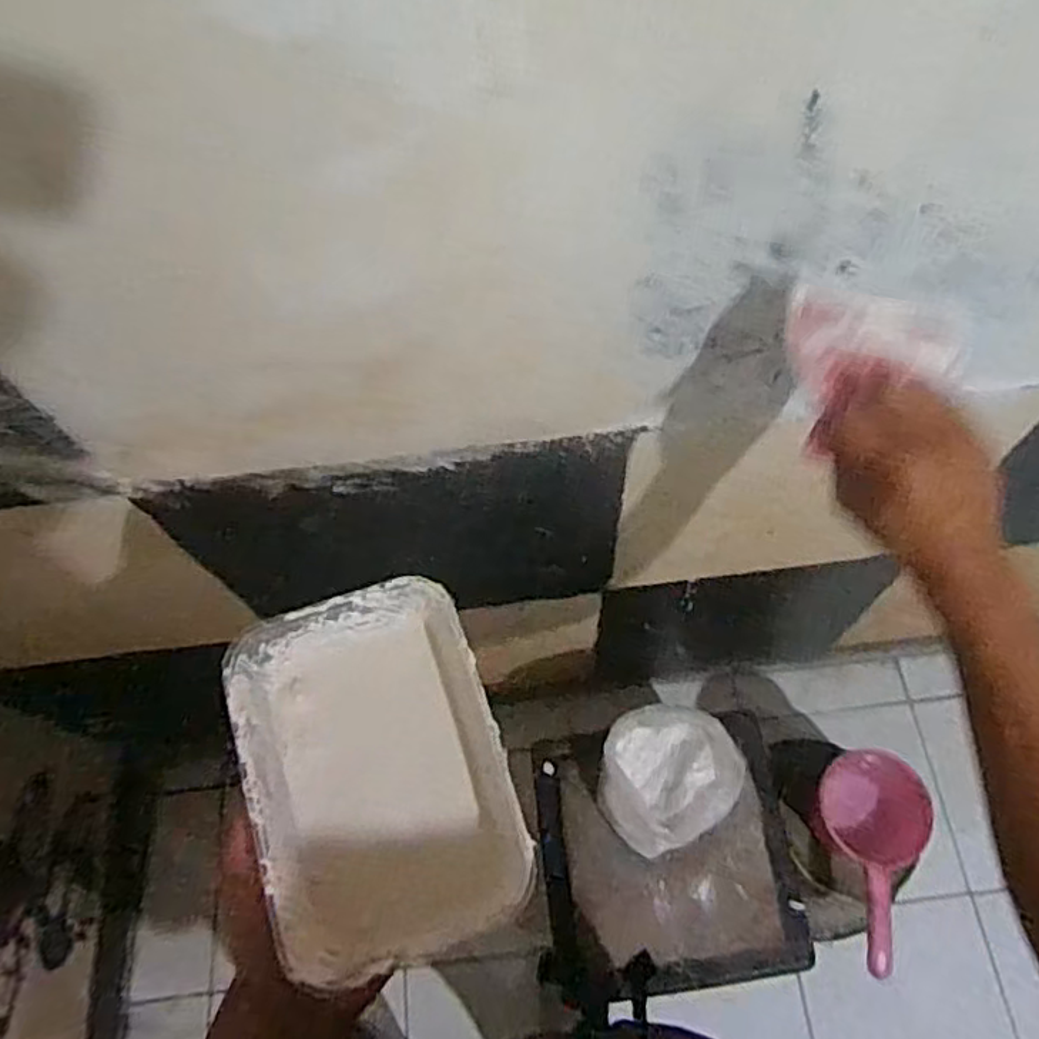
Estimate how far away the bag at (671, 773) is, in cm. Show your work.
Edge pixels: (655, 704), (655, 859)
Real size ≈ 18.2 cm
Size in the image = 859 - 704 = 155 px
Focal length ≈ 830 px
Depth = focal length * real size / size in the image = 830 * 18.2 / 155 = 97.5 cm
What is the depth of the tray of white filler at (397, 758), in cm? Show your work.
Edge pixels: (315, 604), (426, 964)
Real size ≈ 18.7 cm
Size in the image = sqrt((426 - 315)^2 + (964 - 604)^2) = 377 px
Depth = focal length * real size / size in the image = 830 * 18.7 / 377 = 41.2 cm
